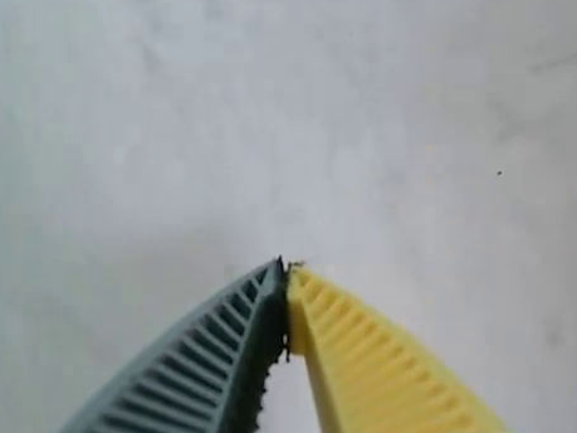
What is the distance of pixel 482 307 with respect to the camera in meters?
0.152

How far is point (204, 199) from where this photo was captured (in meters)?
0.175

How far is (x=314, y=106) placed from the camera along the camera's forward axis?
174 millimetres

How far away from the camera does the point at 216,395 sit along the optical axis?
9.4cm

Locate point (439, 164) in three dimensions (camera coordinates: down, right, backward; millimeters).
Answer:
(-15, 44, -161)

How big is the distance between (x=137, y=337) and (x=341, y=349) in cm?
8.2

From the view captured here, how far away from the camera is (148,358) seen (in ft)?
0.332

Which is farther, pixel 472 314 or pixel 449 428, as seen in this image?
pixel 472 314

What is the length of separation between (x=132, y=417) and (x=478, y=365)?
0.314ft

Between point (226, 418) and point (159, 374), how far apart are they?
0.049 feet

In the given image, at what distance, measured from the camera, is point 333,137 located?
0.562 feet

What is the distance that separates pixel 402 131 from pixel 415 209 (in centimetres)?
2.4

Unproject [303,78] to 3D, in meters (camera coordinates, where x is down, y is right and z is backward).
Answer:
(-0.043, 0.005, -0.177)

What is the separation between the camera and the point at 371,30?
0.574ft

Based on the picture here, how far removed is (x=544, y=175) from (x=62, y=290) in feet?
0.477

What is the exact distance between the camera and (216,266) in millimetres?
169

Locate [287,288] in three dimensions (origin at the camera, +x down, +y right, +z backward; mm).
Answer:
(16, 0, -124)

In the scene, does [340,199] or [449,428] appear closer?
[449,428]

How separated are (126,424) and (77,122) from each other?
0.125m

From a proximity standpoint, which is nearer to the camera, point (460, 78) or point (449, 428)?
point (449, 428)

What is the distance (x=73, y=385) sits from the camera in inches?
6.63
